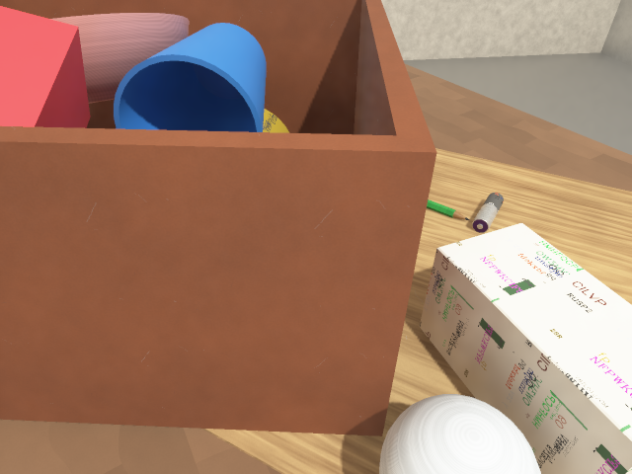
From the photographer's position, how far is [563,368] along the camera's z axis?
0.192 m

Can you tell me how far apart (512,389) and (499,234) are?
0.294 feet

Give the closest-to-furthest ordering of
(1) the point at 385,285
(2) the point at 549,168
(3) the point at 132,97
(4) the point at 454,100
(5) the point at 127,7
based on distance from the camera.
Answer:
1. (1) the point at 385,285
2. (3) the point at 132,97
3. (5) the point at 127,7
4. (2) the point at 549,168
5. (4) the point at 454,100

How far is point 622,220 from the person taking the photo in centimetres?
39.9

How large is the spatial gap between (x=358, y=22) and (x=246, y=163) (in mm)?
293

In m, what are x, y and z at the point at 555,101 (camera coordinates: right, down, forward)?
(1.604, -0.909, 2.973)

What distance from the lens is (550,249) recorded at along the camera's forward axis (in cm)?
25.6

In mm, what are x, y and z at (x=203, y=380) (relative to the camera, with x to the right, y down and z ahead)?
(-54, 70, 215)

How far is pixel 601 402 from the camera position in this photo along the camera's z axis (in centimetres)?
17.9

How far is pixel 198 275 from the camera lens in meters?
0.172

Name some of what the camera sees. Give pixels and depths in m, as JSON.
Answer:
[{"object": "battery", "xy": [488, 212], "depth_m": 0.383}]

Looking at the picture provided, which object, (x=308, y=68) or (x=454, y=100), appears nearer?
(x=308, y=68)

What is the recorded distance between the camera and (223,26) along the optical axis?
1.002 feet

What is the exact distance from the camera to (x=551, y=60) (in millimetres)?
3679

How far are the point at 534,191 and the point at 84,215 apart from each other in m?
0.411

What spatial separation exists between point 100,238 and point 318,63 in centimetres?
29.8

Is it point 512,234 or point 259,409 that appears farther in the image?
point 512,234

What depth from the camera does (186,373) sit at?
21.2cm
